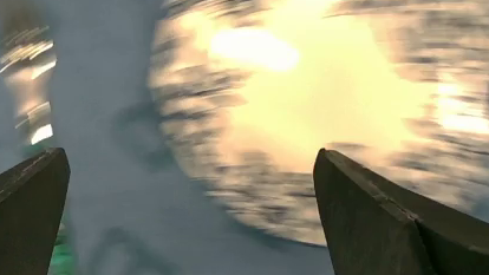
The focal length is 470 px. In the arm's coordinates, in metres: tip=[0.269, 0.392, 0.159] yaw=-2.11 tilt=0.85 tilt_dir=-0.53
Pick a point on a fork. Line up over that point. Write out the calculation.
Fork: pixel (27, 72)
Where the gripper would land: (196, 124)
Gap right in the image: about -0.113 m
Gap up in the image: about 0.035 m
Image right, in the arm's axes = (cos(yaw), sin(yaw)) = (cos(-2.11), sin(-2.11)) = (-0.513, -0.858)
Image up, in the arm's axes = (-sin(yaw), cos(yaw)) = (0.858, -0.513)
Move = gap right * image right + gap up * image up = -0.113 * (-0.513, -0.858) + 0.035 * (0.858, -0.513) = (0.088, 0.079) m
Target = tip + move = (0.269, 0.392) + (0.088, 0.079) = (0.357, 0.471) m
Distance to move = sqrt(0.088^2 + 0.079^2) = 0.118 m
Lined up before the move (within 0.02 m)? 0.118 >= 0.02, so no
